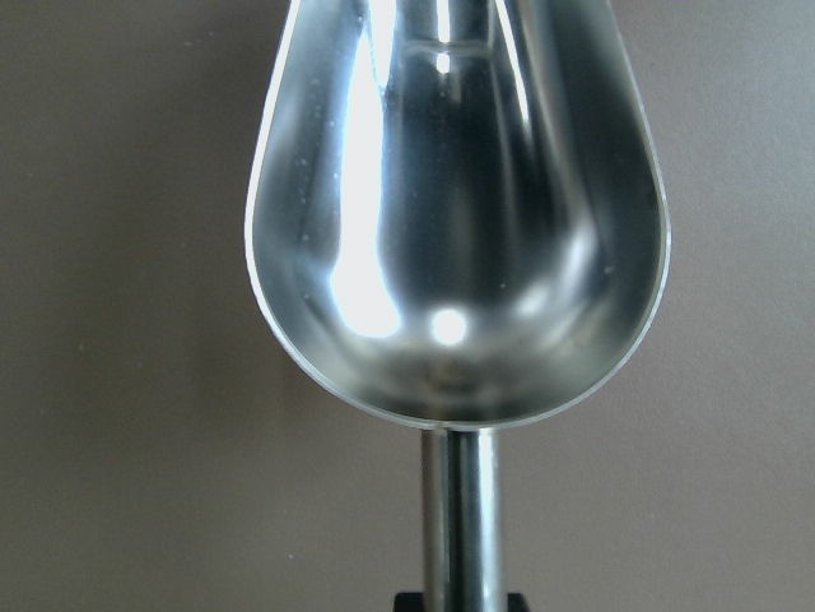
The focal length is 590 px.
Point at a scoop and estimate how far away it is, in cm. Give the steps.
Pixel: (460, 232)
Endpoints: (260, 306), (656, 306)
Span in pixels = 656 - 260 = 396 px
Actual span ≈ 9.1 cm
Distance from the camera = focal length × actual span / span in pixels = 590 × 9.1 / 396 = 13.6 cm
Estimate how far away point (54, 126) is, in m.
0.192
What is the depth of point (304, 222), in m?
0.133
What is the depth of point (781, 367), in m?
0.210
